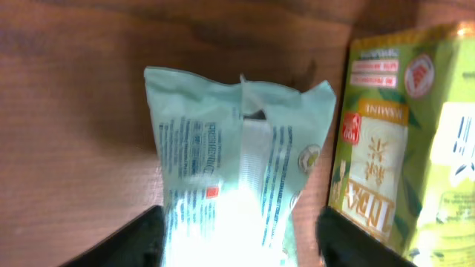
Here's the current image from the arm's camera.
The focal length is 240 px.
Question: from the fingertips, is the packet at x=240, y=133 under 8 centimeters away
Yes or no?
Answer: Yes.

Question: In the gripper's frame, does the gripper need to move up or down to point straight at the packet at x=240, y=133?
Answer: Up.

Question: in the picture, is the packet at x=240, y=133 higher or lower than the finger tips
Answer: Higher.

